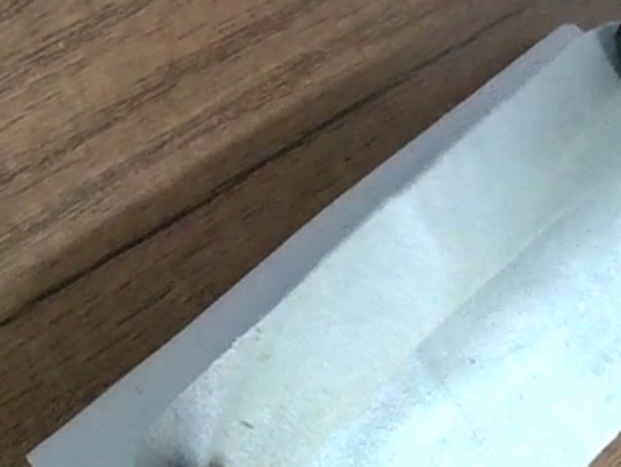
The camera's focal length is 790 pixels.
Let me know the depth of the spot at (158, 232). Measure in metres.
0.13 m
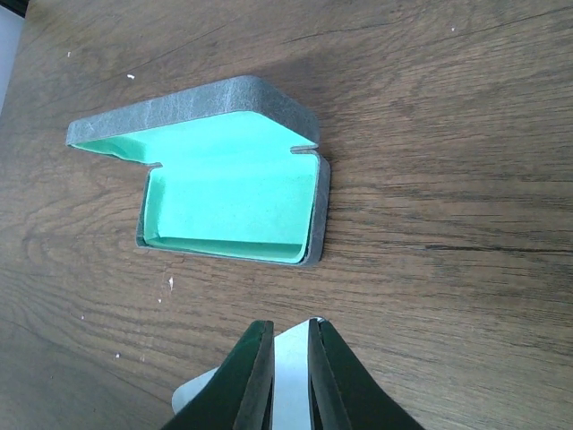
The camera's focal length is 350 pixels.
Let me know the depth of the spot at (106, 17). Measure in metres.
0.43 m
